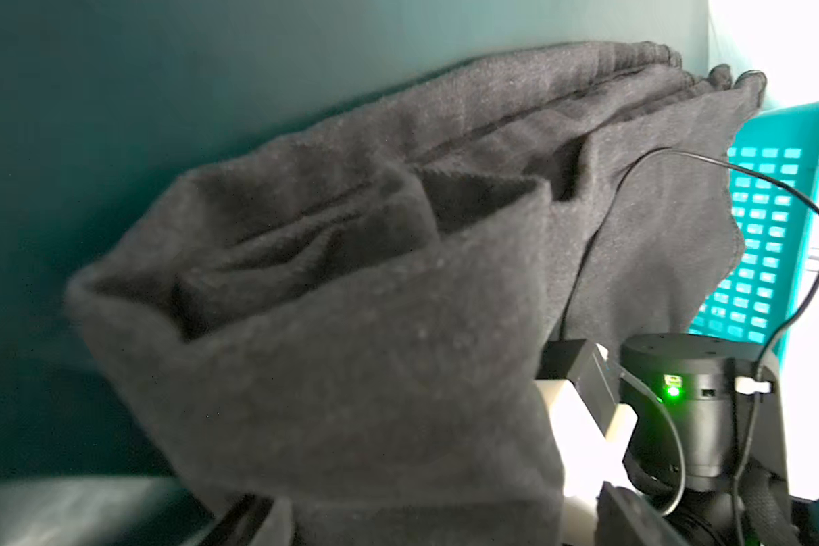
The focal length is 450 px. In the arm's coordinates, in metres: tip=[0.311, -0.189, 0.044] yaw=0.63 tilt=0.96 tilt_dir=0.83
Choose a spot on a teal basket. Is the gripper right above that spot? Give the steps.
Teal basket: pixel (782, 142)
Going straight down, the gripper lands at: (326, 441)
Gap right in the image ≈ 0.381 m
Gap up in the image ≈ 0.052 m
Image right, in the arm's axes = (cos(yaw), sin(yaw)) = (cos(0.63), sin(0.63)) = (0.808, 0.589)
Image up, in the arm's axes = (-sin(yaw), cos(yaw)) = (-0.589, 0.808)
Move = gap right × image right + gap up × image up = 0.381 × (0.808, 0.589) + 0.052 × (-0.589, 0.808) = (0.277, 0.266) m
New position = tip + move = (0.311, -0.189) + (0.277, 0.266) = (0.588, 0.077) m
Length of the move = √(0.277² + 0.266²) = 0.384 m
Lined up (within 0.02 m)? 0.384 ≥ 0.02, so no
